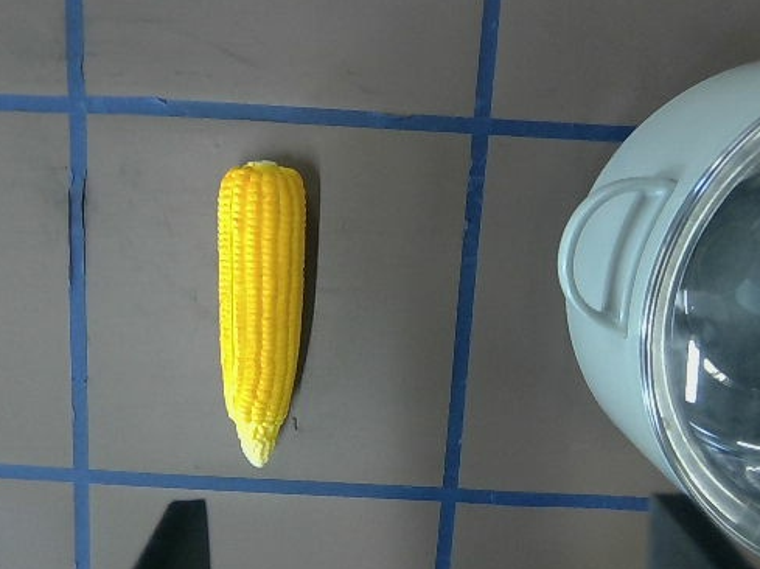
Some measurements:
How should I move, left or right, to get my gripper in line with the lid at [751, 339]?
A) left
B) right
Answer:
B
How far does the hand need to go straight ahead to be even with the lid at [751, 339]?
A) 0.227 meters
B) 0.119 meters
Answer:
A
